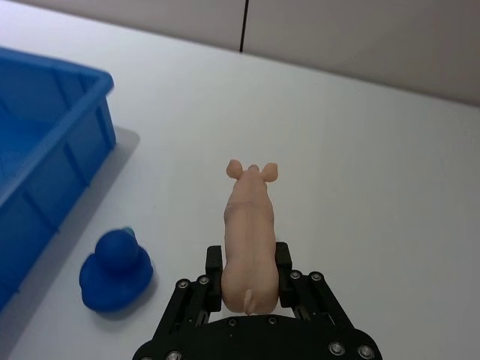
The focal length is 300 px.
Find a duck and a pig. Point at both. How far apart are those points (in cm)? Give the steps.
Duck: at (116, 271), depth: about 18.7 cm
Pig: at (247, 233), depth: about 15.8 cm
Difference in the image plane: about 8.8 cm
Depth difference = 18.7 - 15.8 = 2.9 cm
Total distance = sqrt(difference in the image plane^2 + depth difference^2) = sqrt(8.8^2 + 2.9^2) = 9.3 cm
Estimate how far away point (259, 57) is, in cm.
45.5
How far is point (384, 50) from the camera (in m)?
0.408
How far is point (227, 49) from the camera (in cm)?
45.8
